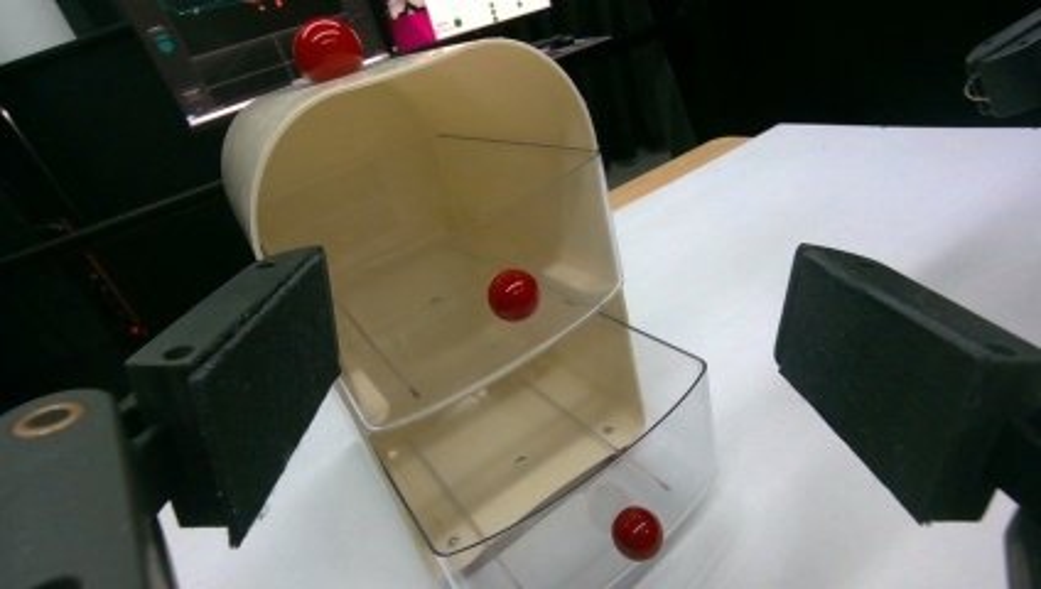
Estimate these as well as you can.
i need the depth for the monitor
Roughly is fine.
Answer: 144 cm
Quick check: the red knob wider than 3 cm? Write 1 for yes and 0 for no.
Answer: 0
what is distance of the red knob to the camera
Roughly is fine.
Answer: 17 cm
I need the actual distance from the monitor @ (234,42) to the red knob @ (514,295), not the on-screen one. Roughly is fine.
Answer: 163 cm
